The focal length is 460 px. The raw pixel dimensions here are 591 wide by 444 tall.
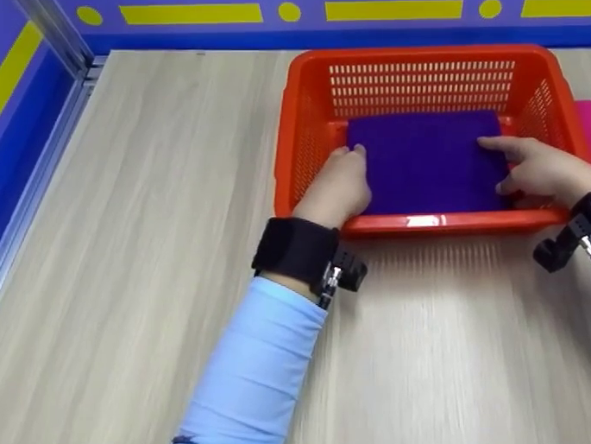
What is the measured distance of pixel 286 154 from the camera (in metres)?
0.52

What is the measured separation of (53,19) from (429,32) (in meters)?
0.59

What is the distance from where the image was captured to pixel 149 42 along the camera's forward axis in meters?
0.81

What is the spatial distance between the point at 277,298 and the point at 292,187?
0.15 metres

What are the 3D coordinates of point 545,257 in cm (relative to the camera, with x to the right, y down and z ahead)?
(24.5, 3.7, 41.6)

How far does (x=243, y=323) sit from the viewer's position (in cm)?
39.7

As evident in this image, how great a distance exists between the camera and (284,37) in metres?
0.76

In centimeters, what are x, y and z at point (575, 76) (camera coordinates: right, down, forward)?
(44.1, -23.1, 64.3)

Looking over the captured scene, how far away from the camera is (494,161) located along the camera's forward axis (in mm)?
521

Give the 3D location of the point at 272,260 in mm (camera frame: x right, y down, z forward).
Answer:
(-18, 33, 415)

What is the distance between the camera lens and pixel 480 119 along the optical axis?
55.5cm

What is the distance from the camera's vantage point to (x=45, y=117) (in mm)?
830

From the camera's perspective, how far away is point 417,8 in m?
0.68

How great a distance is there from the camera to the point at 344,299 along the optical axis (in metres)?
0.54
